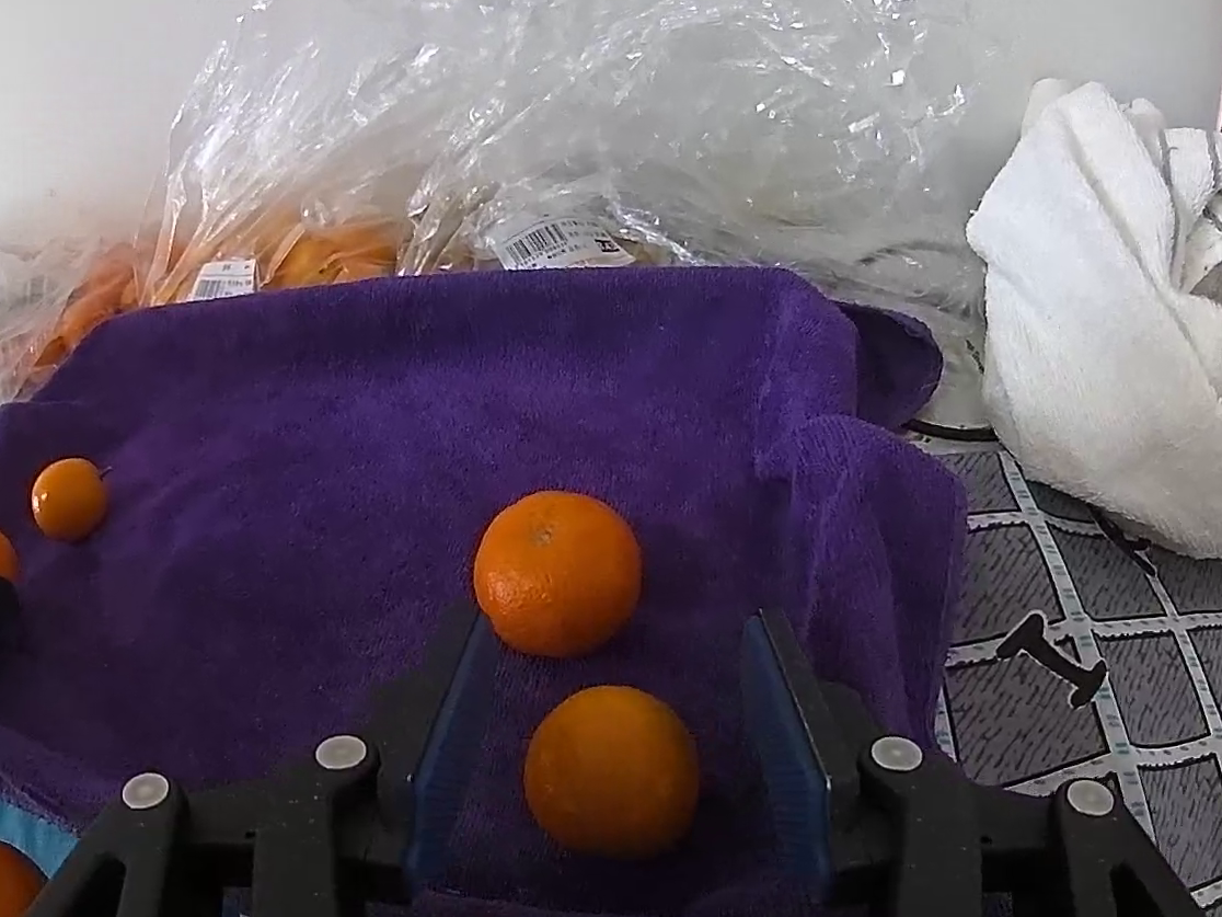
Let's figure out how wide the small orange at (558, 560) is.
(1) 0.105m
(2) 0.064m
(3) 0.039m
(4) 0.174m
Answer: 3
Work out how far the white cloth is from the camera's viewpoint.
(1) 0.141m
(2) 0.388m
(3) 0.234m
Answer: 1
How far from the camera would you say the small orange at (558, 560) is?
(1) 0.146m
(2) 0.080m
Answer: 1
